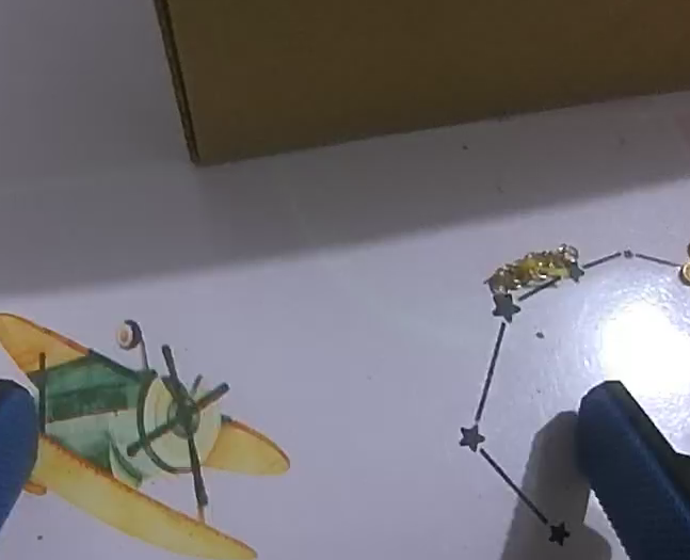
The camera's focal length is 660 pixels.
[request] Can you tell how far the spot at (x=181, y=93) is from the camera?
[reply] 11.7 centimetres.
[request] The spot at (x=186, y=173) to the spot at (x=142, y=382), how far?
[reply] 4.7 centimetres.
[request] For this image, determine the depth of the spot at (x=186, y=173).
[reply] 13.7 centimetres.
